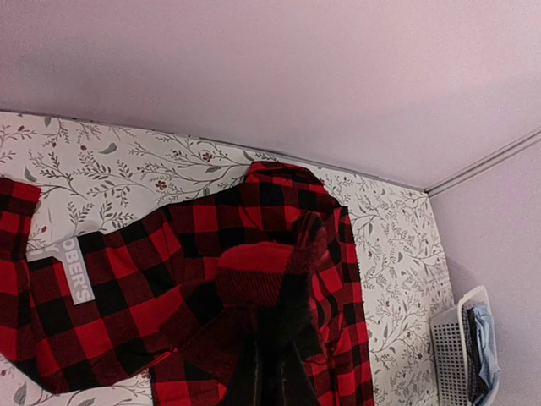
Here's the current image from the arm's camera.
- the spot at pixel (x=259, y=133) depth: 19in
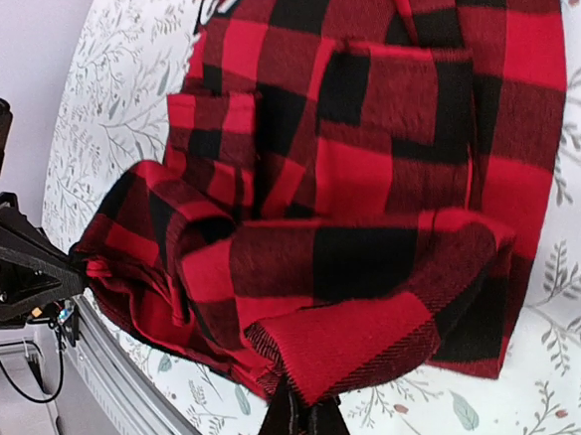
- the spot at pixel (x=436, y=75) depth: 5in
